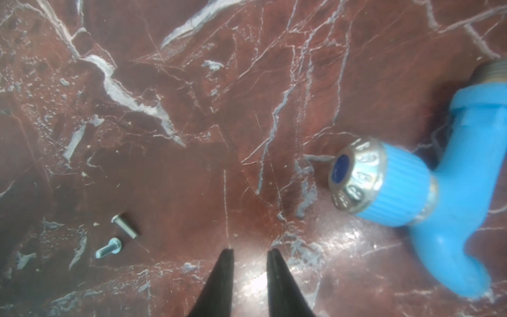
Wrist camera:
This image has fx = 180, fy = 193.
I need to move sideways to line up with the blue tap fitting near (384,186), and the move is 2 in right.
I need to move sideways to line up with the screw near (117,219), and the move is 4 in left.
The screw near (117,219) lies at roughly 5 in from the camera.
In the wrist camera frame, the gripper points at the blue tap fitting near (384,186) by going up.
